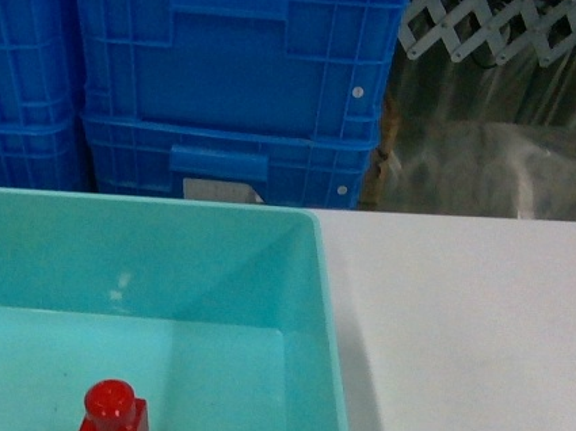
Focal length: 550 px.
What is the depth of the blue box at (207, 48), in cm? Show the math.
Physical span ≈ 29.4 cm
Opposite edges: (84, 48), (393, 48)
Span in pixels = 393 - 84 = 309 px
Depth = focal length * physical span / span in pixels = 550 * 29.4 / 309 = 52.3 cm
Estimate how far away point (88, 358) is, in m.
0.38
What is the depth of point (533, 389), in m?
0.39
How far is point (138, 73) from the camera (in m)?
0.54
